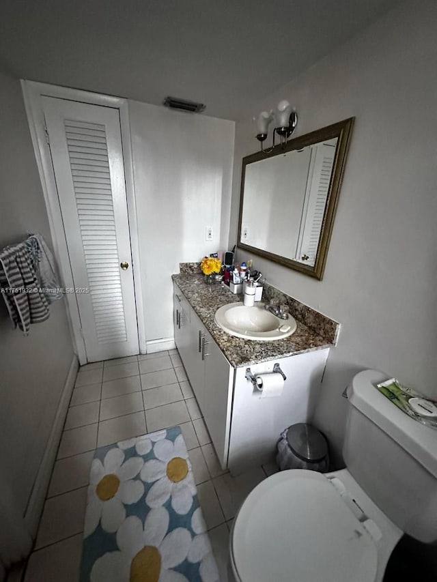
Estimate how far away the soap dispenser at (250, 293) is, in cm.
147.5
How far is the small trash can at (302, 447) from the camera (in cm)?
116.0
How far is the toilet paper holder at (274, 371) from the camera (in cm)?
100.7
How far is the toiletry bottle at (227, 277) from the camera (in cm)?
187.4
